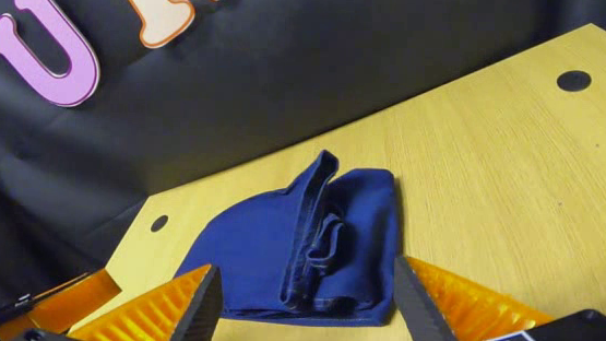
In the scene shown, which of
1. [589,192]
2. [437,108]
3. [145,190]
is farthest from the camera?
[145,190]

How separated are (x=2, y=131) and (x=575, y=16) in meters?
1.449

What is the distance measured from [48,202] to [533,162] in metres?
1.265

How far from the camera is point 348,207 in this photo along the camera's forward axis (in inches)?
16.99

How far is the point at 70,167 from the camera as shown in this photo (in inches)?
32.17

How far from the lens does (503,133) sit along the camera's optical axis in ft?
1.415

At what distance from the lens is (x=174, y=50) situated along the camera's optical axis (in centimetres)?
58.0

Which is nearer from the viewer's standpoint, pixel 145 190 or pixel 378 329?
pixel 378 329

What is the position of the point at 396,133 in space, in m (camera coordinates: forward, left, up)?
(0.581, -0.160, 0.068)

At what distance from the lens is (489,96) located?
503mm

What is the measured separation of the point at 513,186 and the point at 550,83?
0.740 ft

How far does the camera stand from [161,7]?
519 millimetres

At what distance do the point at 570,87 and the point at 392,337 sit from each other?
450 millimetres

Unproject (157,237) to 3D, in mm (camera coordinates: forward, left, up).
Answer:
(764, 336, -188)

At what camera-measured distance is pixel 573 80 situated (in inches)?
15.79

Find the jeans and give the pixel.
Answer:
(303, 251)

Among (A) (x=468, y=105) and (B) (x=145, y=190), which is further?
(B) (x=145, y=190)

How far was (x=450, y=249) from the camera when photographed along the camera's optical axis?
1.177ft
